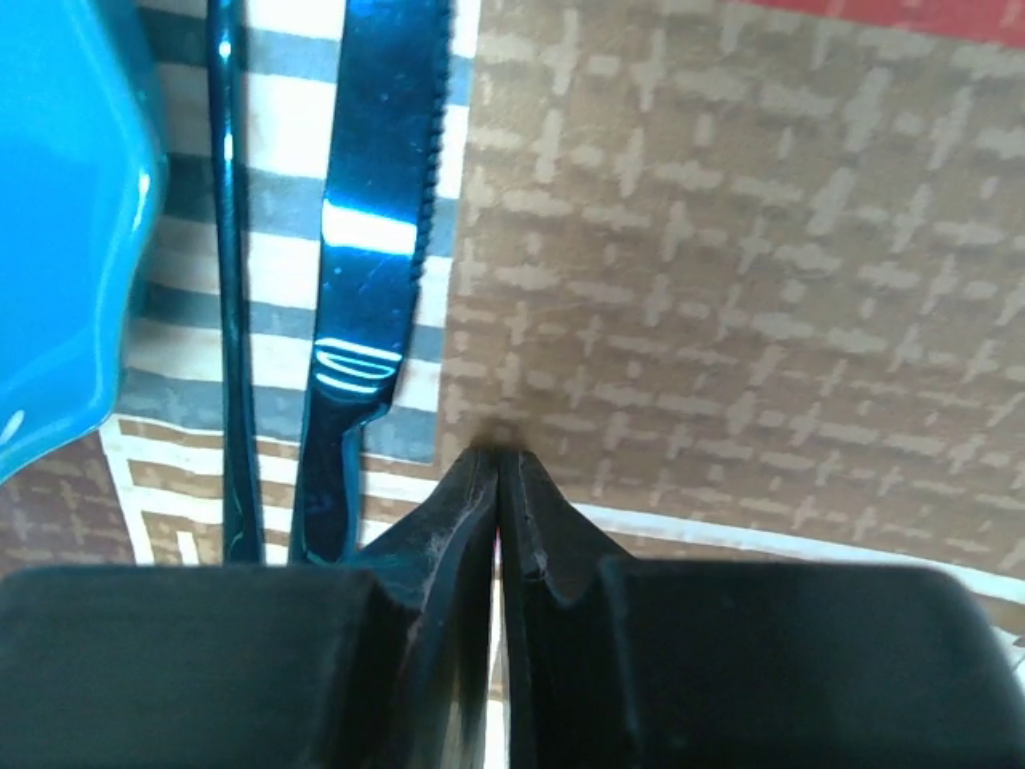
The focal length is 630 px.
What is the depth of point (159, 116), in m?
0.095
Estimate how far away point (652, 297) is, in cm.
12.3
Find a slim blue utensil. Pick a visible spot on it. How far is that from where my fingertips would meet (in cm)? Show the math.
Where the fingertips would meet: at (497, 458), depth ≈ 14.9 cm
Slim blue utensil: at (393, 63), depth ≈ 10.4 cm
Forward = object depth - fingertip depth = 10.4 - 14.9 = -4.5 cm
Right of the fingertips ≈ -1.7 cm
Down from the fingertips ≈ -7.1 cm
Distance = √(forward² + right² + down²) = √((-4.5)² + (-1.7)² + (-7.1)²) = 8.6 cm
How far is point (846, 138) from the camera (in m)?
0.105
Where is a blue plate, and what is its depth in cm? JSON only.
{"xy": [84, 167], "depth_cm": 10.8}
